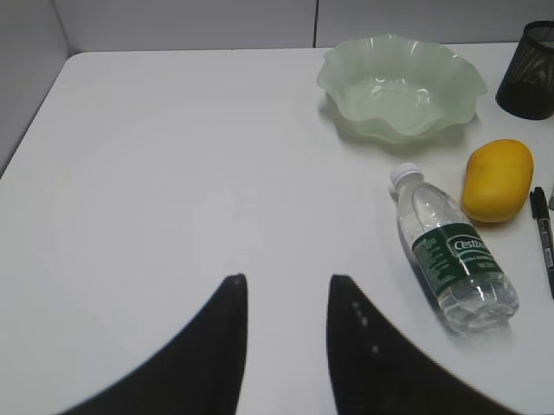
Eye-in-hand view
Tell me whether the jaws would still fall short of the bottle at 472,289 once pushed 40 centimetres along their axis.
no

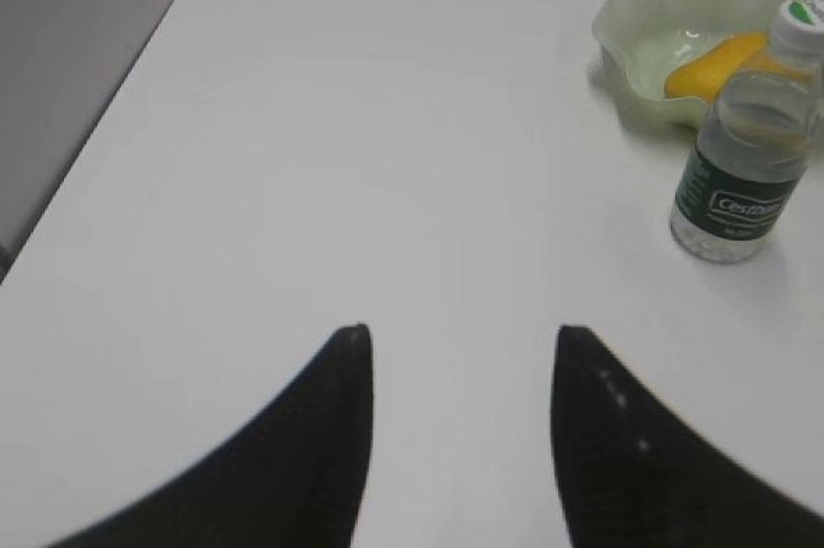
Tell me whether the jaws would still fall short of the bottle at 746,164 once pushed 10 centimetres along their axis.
yes

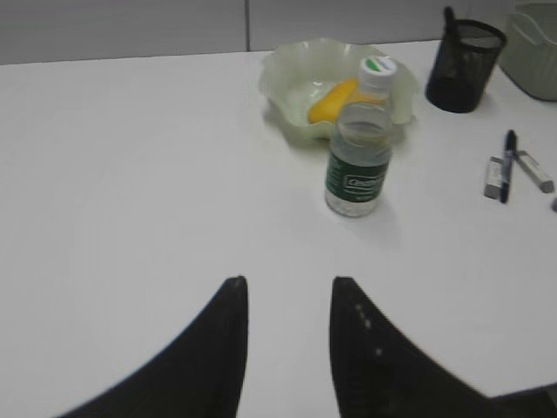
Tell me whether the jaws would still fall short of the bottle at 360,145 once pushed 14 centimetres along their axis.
yes

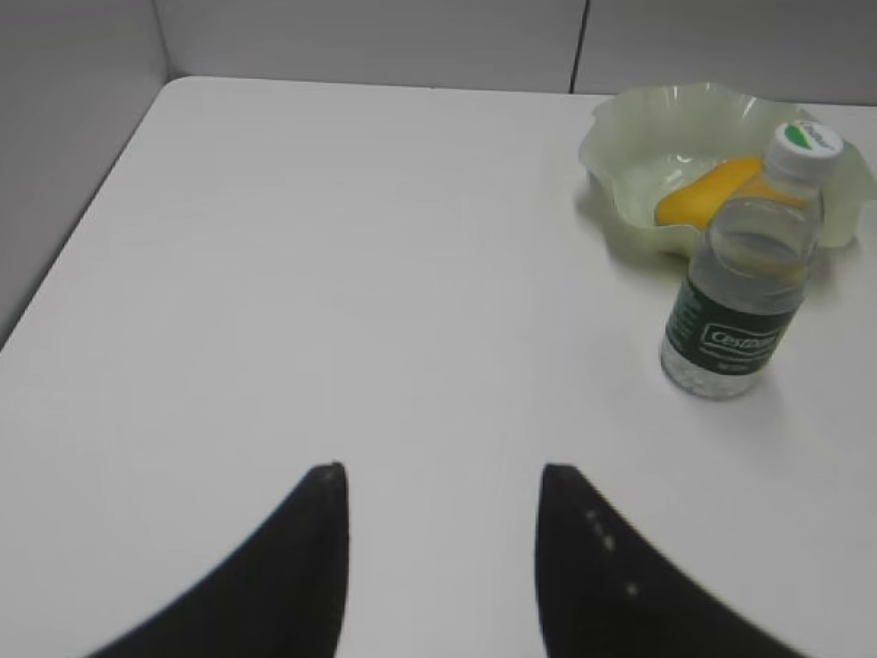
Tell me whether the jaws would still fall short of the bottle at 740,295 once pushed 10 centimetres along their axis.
yes

